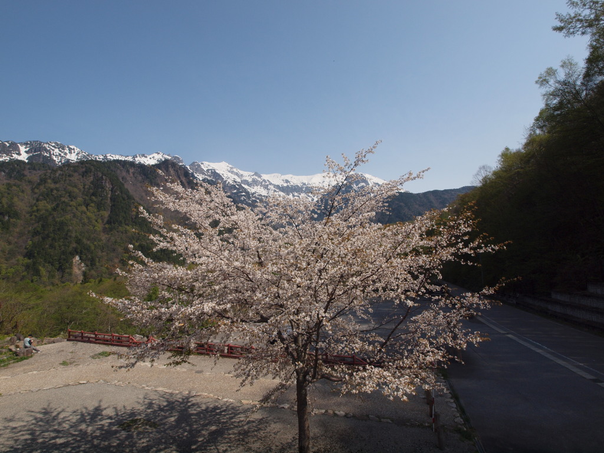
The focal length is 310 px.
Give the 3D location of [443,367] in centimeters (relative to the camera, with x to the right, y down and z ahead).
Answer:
(471, 471, 1025)

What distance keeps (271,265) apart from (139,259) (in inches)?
128

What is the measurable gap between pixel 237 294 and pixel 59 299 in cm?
2278

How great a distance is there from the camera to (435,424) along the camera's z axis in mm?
6348

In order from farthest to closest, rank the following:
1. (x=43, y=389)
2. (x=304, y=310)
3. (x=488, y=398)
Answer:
(x=43, y=389), (x=488, y=398), (x=304, y=310)

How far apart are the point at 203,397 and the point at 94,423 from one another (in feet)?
8.75

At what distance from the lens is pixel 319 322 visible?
4566 mm

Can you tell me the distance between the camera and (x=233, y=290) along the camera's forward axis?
4762 millimetres

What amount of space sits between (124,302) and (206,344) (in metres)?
1.41

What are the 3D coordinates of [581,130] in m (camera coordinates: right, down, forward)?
(13.44, -4.63, 14.77)

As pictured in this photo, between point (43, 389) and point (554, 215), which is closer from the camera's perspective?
point (43, 389)

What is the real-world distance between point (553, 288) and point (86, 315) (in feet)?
102

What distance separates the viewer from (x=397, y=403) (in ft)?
26.5

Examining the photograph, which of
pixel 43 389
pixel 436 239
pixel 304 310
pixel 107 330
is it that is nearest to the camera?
pixel 304 310

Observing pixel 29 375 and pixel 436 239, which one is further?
pixel 29 375

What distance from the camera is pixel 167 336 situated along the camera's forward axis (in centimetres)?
463

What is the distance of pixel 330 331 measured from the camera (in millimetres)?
4438

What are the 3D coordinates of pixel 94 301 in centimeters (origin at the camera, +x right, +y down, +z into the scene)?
(-1410, 506, 2084)

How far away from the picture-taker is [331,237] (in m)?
4.62

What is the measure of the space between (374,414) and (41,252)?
255ft

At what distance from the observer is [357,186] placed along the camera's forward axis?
6.81 meters

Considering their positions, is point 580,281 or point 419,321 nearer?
point 419,321

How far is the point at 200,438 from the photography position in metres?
6.75
